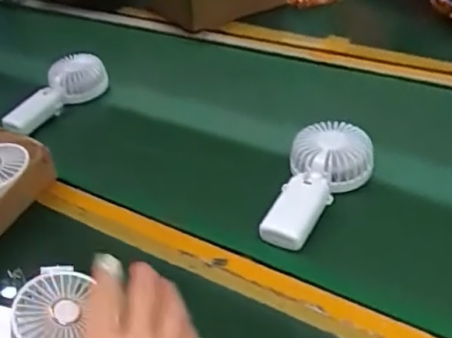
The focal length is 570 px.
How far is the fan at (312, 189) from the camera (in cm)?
60.4
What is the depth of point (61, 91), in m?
0.807
